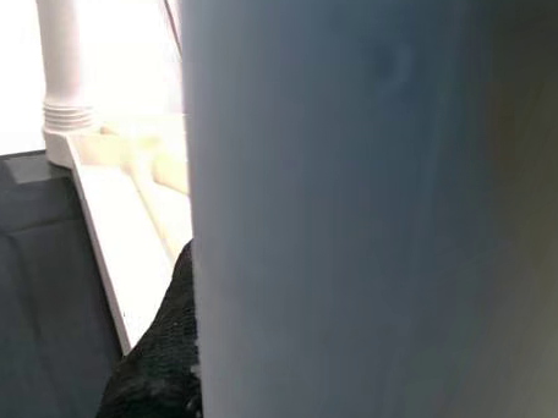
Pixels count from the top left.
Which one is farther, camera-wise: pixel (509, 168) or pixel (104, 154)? pixel (104, 154)
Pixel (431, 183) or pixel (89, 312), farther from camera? pixel (89, 312)
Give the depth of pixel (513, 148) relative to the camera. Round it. ~4cm
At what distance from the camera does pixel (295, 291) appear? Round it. ~5cm
